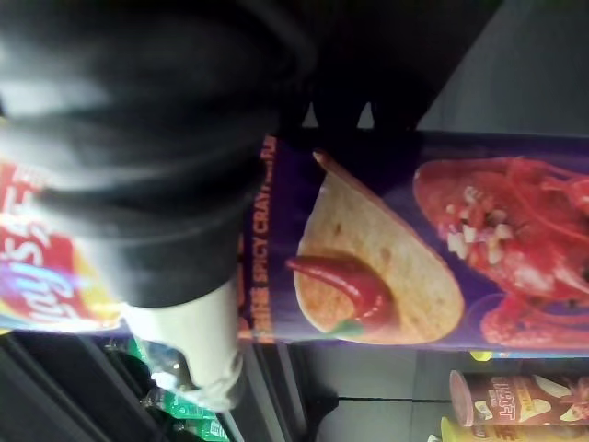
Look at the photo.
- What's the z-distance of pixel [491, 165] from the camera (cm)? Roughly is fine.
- Depth: 8 centimeters.
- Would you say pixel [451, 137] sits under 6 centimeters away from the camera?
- no
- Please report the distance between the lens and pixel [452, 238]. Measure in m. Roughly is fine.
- About 0.07 meters.
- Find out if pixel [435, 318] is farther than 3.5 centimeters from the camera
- yes
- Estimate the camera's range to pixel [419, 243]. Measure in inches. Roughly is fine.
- Approximately 3 inches.
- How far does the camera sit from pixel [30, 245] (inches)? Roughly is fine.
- Approximately 3 inches.
